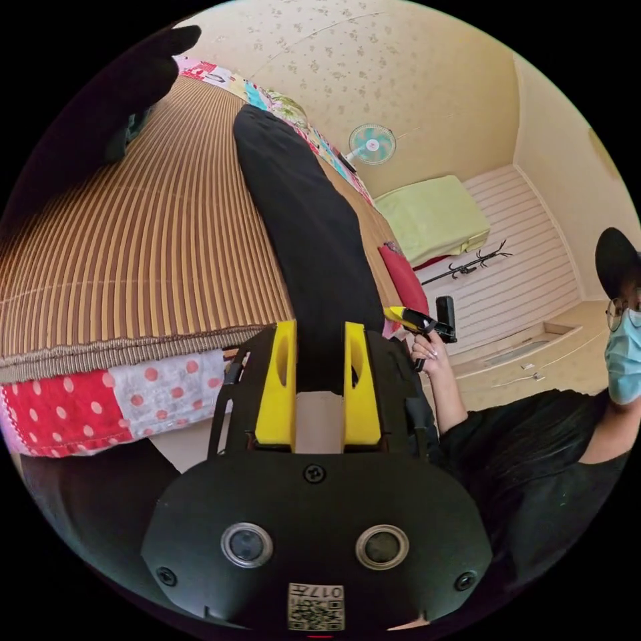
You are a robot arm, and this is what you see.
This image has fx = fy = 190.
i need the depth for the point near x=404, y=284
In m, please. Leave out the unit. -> 0.74
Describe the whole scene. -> A black gripper with yellow jaws is held over a bed with a brown striped mat, and a piece of black clothing or fabric lies on the bed. A person in a black cap, glasses and a blue face mask is on the right, holding another device with a yellow tip. Behind the bed are a fan, an item with a light green cover and a patterned pale wall.
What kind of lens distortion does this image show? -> Strong fisheye distortion
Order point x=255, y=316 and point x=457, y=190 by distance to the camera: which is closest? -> point x=255, y=316
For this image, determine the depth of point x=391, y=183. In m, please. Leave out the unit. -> 1.74
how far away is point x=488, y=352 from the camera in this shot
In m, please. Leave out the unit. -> 1.88
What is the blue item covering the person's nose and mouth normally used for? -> It is a face mask, worn to limit the spread of germs or to keep out dust.
